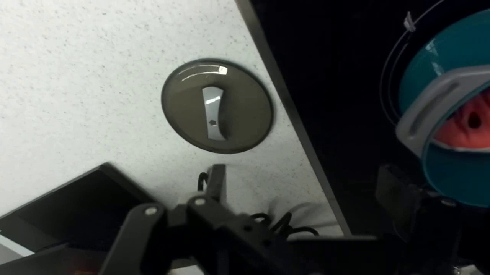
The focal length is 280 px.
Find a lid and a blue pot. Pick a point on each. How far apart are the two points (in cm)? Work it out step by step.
Lid: pixel (245, 114), depth ≈ 27.1 cm
Blue pot: pixel (440, 53), depth ≈ 18.4 cm
Gap across the image ≈ 13.2 cm
Depth gap = 27.1 - 18.4 = 8.7 cm
Straight-line distance = √(gap across the image² + depth gap²) = √(13.2² + 8.7²) = 15.8 cm
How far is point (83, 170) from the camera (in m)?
0.38
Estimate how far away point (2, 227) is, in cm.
50.6
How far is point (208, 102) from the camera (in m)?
0.26
